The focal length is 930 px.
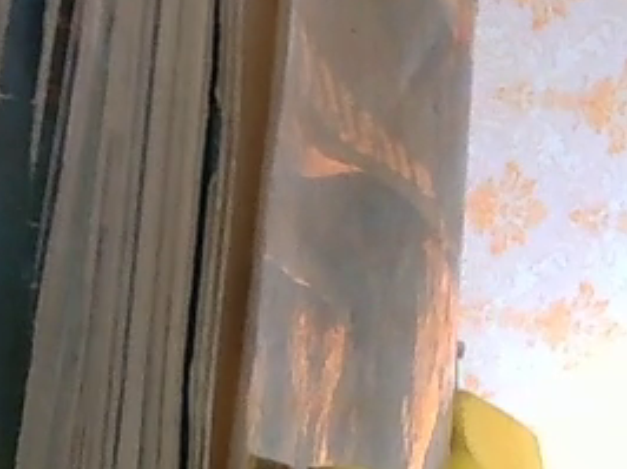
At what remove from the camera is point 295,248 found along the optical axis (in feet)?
0.288

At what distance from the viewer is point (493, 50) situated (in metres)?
0.587

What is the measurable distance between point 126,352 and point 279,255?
0.019 m

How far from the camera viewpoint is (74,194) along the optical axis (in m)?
0.068

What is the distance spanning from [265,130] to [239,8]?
0.010 metres

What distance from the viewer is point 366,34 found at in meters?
0.106

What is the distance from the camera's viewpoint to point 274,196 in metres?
0.078

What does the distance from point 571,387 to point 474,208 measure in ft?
0.443

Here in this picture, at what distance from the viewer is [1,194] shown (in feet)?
0.231

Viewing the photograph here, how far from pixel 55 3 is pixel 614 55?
0.565m

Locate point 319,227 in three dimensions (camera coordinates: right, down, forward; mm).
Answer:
(0, -1, 97)

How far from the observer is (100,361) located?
0.220 feet

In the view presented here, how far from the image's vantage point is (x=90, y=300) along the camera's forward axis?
67mm

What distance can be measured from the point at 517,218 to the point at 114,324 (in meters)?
0.562

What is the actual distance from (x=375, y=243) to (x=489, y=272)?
1.677 feet

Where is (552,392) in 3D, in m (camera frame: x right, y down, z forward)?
(0.150, 0.101, 0.641)

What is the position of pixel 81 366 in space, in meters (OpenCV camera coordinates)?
(-0.017, 0.010, 0.067)

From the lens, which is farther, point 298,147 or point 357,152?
point 357,152

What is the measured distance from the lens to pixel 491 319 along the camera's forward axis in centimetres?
62.6
